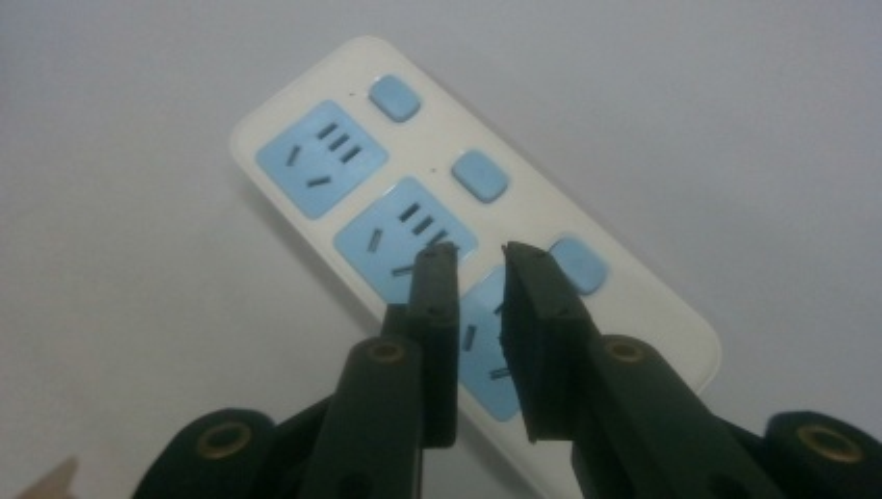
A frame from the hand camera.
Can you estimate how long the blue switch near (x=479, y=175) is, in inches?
0.7 in
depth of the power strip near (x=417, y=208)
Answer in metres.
0.146 m
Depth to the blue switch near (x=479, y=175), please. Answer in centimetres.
14.7 cm
